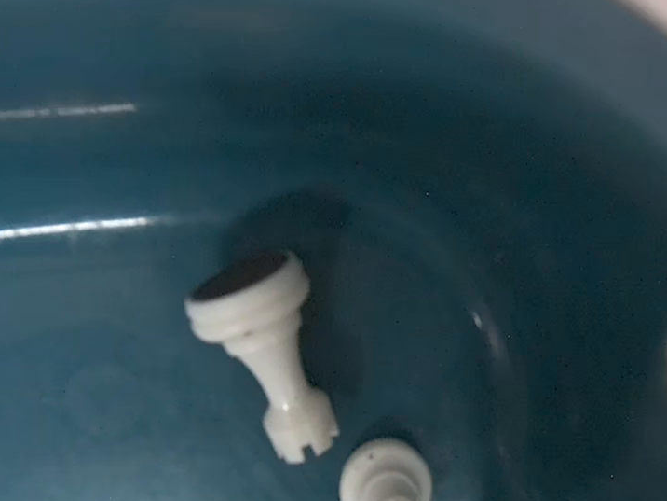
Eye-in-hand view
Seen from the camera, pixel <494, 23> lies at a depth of four centimetres.
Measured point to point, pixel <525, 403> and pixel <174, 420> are six centimetres apart.
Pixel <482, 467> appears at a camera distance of ten centimetres.
